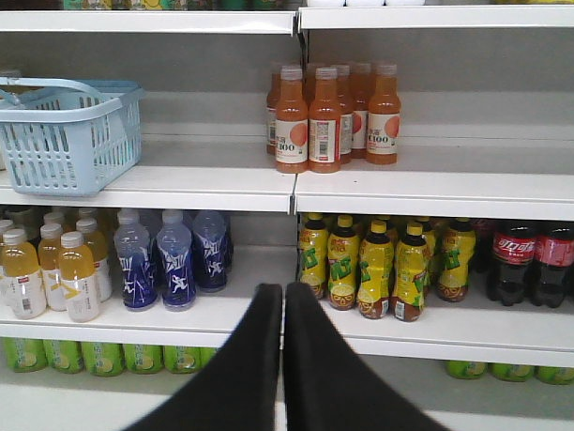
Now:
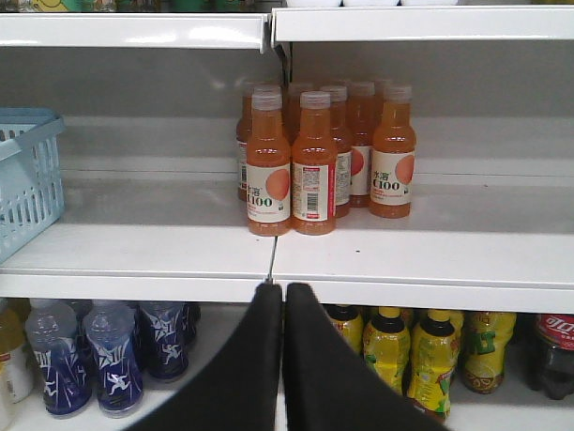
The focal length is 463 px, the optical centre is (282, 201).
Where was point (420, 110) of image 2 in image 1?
[404, 86]
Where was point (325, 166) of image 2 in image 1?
[333, 121]
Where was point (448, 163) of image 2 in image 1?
[430, 129]
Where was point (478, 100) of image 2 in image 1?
[452, 79]
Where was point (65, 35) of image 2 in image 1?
[165, 24]
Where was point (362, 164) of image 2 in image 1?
[361, 125]
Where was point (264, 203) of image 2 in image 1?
[288, 148]
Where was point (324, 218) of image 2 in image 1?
[332, 160]
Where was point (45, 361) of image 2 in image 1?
[127, 266]
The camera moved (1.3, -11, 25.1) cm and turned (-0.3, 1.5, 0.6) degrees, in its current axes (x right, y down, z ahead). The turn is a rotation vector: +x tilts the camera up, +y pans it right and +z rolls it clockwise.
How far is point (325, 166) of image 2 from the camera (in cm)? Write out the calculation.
Same point in image 1: (333, 121)
Lens distortion: small
Without the rotation = (333, 121) rotated by (0.3, -1.5, -0.6) degrees = (320, 118)
Disparity in y = 118 - 166 = -48 px
Pixels from centre = 118 - 201 = -83 px
Depth = (focal length * move down - pixels from centre * move ahead) / disparity = (463 * (-11) - (-83) * 25.1) / (-48) = (-5093 - (-2083.3)) / (-48) = -3009.7 / (-48) = 62.7 cm
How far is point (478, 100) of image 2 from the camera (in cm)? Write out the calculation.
Same point in image 1: (452, 79)
Lens distortion: small
Without the rotation = (452, 79) rotated by (0.3, -1.5, -0.6) degrees = (437, 76)
Disparity in x = 437 - 478 = -41 px
Pixels from centre = 437 - 282 = 155 px
Depth = (focal length * move right - pixels from centre * move ahead) / disparity = (463 * 1.3 - 155 * 25.1) / (-41) = (601.9 - 3890.5) / (-41) = -3288.6 / (-41) = 80.2 cm
